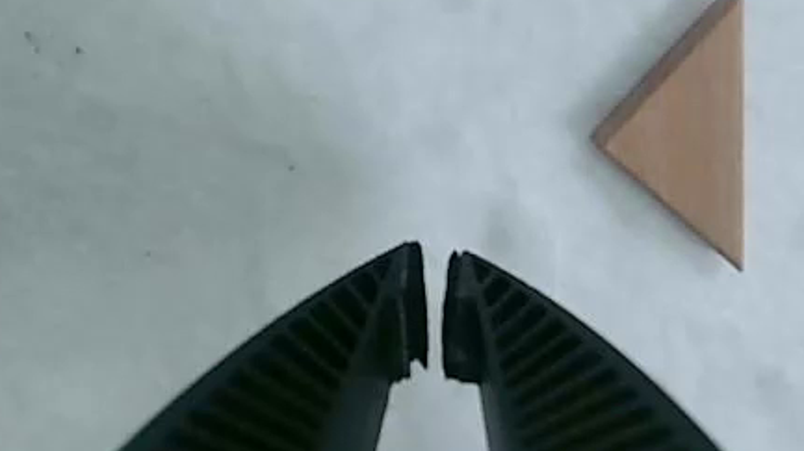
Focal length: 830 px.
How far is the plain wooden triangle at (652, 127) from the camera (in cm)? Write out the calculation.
Physical size ~ 2.4 cm
Edges: (596, 127), (743, 127)
Apparent size = 743 - 596 = 147 px
Depth = focal length * physical size / apparent size = 830 * 2.4 / 147 = 13.6 cm
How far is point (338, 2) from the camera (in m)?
0.144
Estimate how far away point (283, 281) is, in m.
0.157
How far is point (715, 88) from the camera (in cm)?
13.8
